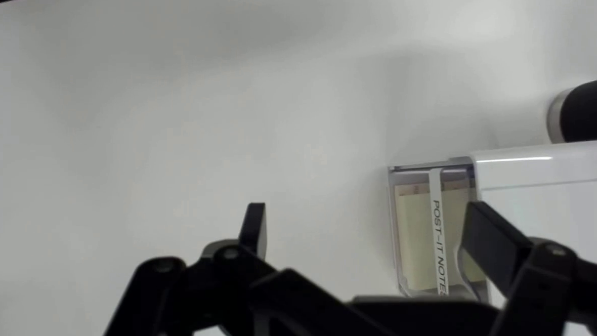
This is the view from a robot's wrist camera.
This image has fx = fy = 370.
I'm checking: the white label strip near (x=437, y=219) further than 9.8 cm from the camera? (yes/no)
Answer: Yes.
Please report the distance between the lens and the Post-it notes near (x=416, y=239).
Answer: Roughly 28.7 cm.
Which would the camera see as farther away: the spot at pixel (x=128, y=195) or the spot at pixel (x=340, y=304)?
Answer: The spot at pixel (x=128, y=195).
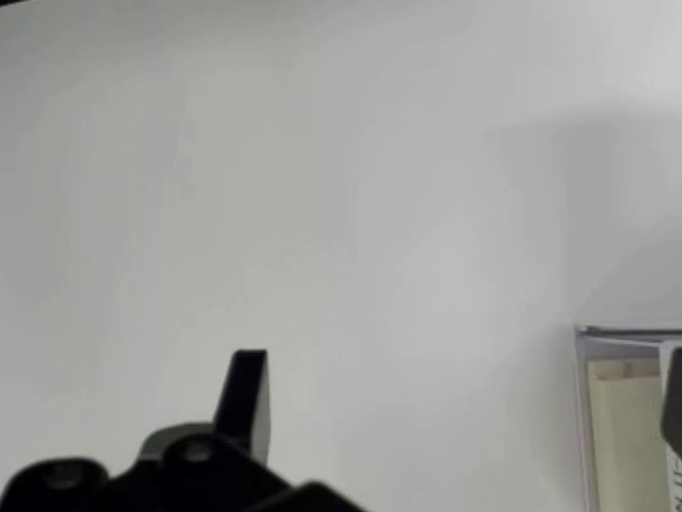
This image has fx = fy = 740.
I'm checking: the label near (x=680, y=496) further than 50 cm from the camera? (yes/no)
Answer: No.
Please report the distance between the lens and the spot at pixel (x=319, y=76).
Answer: Roughly 37.0 cm.
